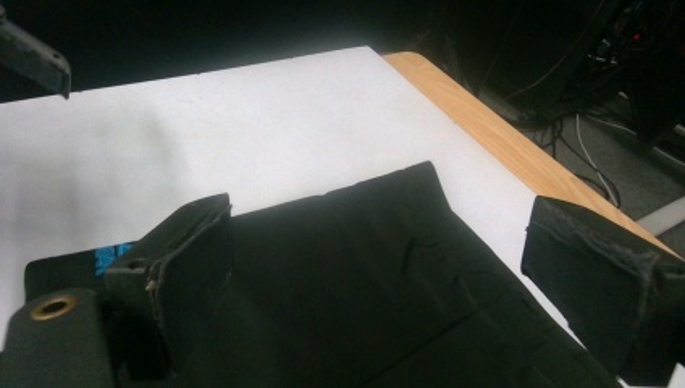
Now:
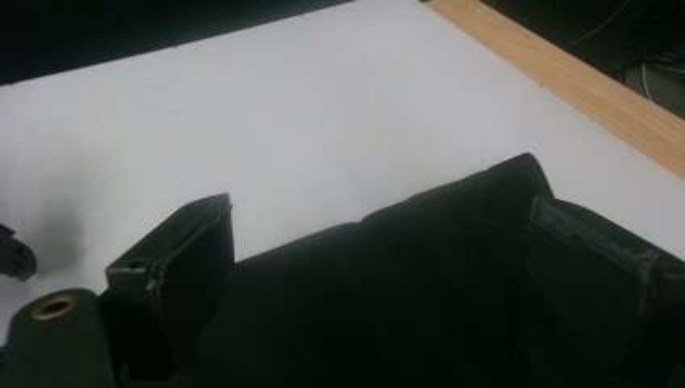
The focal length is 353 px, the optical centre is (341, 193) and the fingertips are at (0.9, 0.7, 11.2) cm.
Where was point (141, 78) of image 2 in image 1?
[176, 94]
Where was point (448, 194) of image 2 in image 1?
[378, 183]
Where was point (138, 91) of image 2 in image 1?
[174, 104]
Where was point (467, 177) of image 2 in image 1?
[390, 173]
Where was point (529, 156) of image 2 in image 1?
[429, 163]
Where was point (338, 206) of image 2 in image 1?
[309, 186]
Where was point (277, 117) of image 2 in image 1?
[271, 129]
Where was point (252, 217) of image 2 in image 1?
[251, 190]
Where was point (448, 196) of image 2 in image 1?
[378, 184]
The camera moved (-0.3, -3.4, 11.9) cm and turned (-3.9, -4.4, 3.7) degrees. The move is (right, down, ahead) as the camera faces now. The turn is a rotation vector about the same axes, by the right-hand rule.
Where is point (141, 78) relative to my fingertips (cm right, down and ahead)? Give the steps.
Match in image 1: (176, 94)
Lens distortion: small
With the camera's turn undone = (176, 94) rotated by (3.9, 4.4, -3.7) degrees = (198, 81)
Shift in x = 198 − 141 = 57 px
Pixels from centre = 198 − 341 = -143 px
Depth = (focal length × move right − pixels from centre × move ahead) ÷ shift = (353 × (-0.3) − (-143) × 11.9) ÷ 57 = (-105.9 − (-1701.7)) ÷ 57 = 1595.8 ÷ 57 = 28.0 cm
Right of the camera ≈ -16.1 cm
Down from the camera ≈ -9.2 cm
Offset = (right, down, depth) − fingertips = (-16.1, -9.2, 28.0) − (0.9, 0.7, 11.2) = (-17.0, -9.9, 16.8) cm
Would closing now pinch that exact spot? no
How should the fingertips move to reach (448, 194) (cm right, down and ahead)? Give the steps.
Match in image 1: (378, 183)
Lens distortion: small
With the camera's turn undone = (378, 183) rotated by (3.9, 4.4, -3.7) degrees = (404, 155)
Shift in x = 404 − 448 = -44 px
Pixels from centre = 404 − 341 = 63 px
Depth = (focal length × move right − pixels from centre × move ahead) ÷ shift = (353 × (-0.3) − 63 × 11.9) ÷ (-44) = (-105.9 − 749.7) ÷ (-44) = -855.6 ÷ (-44) = 19.4 cm
Right of the camera = (x − centre x) × depth ÷ focal length = (448 − 341) × 19.4 ÷ 353 = 5.9 cm
Down from the camera = (y − centre y) × depth ÷ focal length = (194 − 193) × 19.4 ÷ 353 = 0.1 cm
Offset = (right, down, depth) − fingertips = (5.9, 0.1, 19.4) − (0.9, 0.7, 11.2) = (5.0, -0.6, 8.2) cm
Would closing now pinch that exact spot? no
